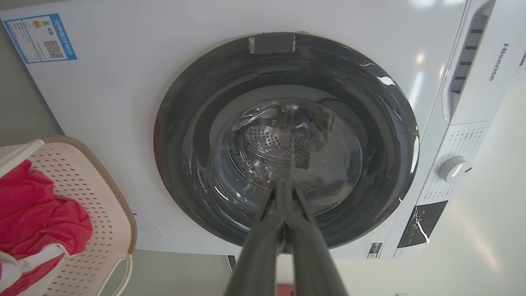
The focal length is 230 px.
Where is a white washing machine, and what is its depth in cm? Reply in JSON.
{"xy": [225, 89], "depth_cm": 37.1}
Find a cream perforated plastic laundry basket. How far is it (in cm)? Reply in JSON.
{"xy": [61, 158], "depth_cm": 37.7}
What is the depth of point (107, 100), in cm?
40.0
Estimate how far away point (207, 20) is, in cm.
32.3
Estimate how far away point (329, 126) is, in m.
0.443
